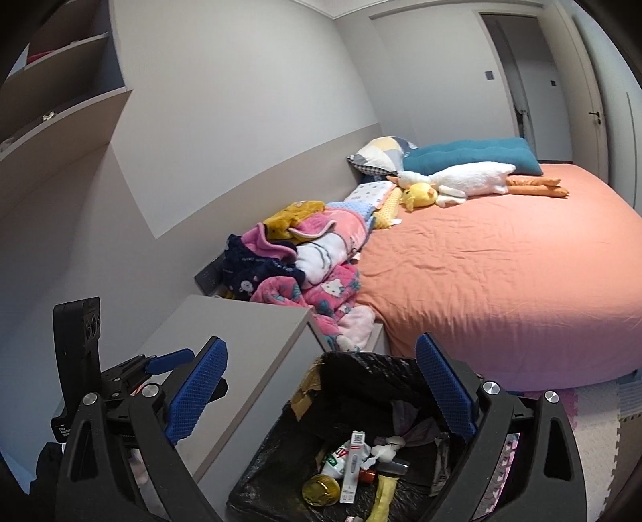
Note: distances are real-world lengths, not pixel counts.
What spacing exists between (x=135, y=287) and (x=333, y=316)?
2.035 feet

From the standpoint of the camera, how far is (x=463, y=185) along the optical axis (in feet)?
3.822

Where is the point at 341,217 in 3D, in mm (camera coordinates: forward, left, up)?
(1009, -82, 222)

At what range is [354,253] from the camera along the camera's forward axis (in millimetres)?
1036

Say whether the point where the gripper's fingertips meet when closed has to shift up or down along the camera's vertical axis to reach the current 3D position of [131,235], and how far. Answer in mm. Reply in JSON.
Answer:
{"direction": "up", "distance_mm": 141}

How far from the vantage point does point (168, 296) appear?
0.668 metres

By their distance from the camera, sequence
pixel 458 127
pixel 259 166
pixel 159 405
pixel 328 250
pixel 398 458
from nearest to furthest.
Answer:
pixel 159 405, pixel 398 458, pixel 328 250, pixel 259 166, pixel 458 127

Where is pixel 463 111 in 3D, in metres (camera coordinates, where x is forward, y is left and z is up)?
(1.835, -1.465, 1.642)

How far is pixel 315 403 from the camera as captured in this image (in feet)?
1.487

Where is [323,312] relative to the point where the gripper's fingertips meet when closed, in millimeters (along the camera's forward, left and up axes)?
(605, -4, -90)

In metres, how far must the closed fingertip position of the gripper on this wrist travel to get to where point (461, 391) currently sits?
0.077

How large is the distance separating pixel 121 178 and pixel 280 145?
78.6 centimetres

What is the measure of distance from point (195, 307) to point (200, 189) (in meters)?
0.415

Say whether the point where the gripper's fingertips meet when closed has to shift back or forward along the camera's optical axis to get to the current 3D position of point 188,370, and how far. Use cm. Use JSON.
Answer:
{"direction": "back", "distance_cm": 4.8}

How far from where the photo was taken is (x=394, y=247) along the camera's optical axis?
1066 millimetres

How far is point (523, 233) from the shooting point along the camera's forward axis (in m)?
0.760

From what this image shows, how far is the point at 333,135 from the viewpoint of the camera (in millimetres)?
1524

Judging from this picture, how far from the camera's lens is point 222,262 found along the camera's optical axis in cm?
83.8

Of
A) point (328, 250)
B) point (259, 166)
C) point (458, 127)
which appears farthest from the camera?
point (458, 127)

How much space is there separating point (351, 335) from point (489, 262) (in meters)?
0.569

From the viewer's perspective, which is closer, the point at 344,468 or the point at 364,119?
the point at 344,468

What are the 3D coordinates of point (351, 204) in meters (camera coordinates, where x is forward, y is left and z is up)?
(1.261, -0.155, 0.346)

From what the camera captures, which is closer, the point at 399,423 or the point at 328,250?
the point at 399,423

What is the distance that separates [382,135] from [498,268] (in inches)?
89.28

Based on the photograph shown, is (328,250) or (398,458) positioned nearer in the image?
(398,458)

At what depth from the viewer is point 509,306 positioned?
57.9 centimetres

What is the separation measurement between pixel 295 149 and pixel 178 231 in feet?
2.576
